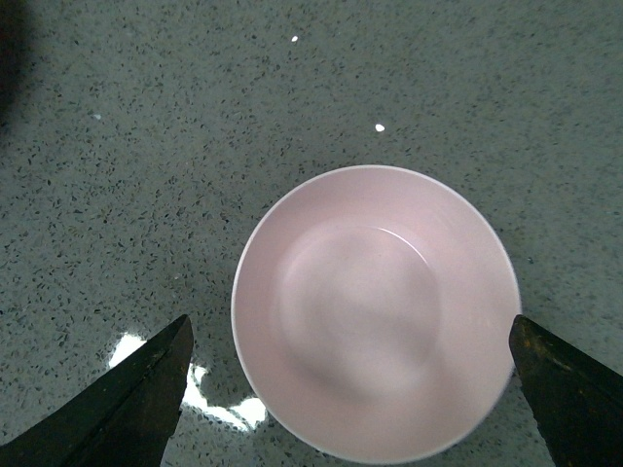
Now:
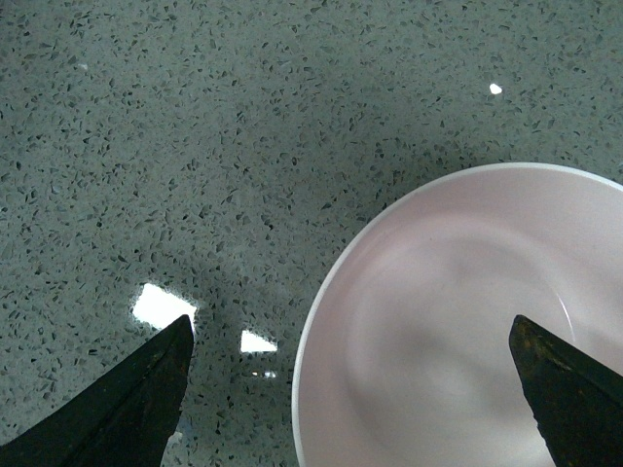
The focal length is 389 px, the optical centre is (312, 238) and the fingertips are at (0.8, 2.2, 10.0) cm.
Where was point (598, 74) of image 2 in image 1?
[447, 117]
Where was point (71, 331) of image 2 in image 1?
[82, 296]
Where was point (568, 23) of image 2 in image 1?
[426, 86]
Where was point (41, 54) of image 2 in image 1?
[69, 109]
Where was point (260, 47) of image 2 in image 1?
[220, 102]
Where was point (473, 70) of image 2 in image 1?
[364, 116]
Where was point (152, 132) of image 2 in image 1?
[144, 159]
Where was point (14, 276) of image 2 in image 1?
[41, 259]
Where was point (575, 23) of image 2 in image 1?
[431, 86]
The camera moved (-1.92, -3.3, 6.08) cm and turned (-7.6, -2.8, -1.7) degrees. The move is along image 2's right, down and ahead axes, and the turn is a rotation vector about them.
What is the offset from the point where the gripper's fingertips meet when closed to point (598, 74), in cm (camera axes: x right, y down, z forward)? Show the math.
In image 1: (447, 117)
Lens distortion: small
With the camera's turn undone = (447, 117) rotated by (7.6, 2.8, 1.7) degrees = (481, 59)
Disparity in x = 481 − 598 = -117 px
Pixels from centre = 481 − 312 = 169 px
Depth = (focal length × move right − pixels from centre × move ahead) ÷ disparity = (389 × (-1.92) − 169 × 6.08) ÷ (-117) = (-746.88 − 1027.52) ÷ (-117) = -1774.4 ÷ (-117) = 15.2 cm
Right of the camera ≈ 11.3 cm
Down from the camera ≈ -6.5 cm
Offset = (right, down, depth) − fingertips = (11.3, -6.5, 15.2) − (0.8, 2.2, 10.0) = (10.5, -8.7, 5.2) cm
Between the fingers? no
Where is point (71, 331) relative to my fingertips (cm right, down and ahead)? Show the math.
In image 1: (82, 296)
Lens distortion: small
With the camera's turn undone = (82, 296) rotated by (7.6, 2.8, 1.7) degrees = (108, 237)
Disparity in y = 237 − 331 = -94 px
Pixels from centre = 237 − 238 = -1 px
Depth = (focal length × move down − pixels from centre × move ahead) ÷ disparity = (389 × (-3.3) − (-1) × 6.08) ÷ (-94) = (-1283.7 − (-6.08)) ÷ (-94) = -1277.62 ÷ (-94) = 13.6 cm
Right of the camera ≈ -8.6 cm
Down from the camera ≈ 3.3 cm
Offset = (right, down, depth) − fingertips = (-8.6, 3.3, 13.6) − (0.8, 2.2, 10.0) = (-9.4, 1.1, 3.6) cm
Between the fingers? no
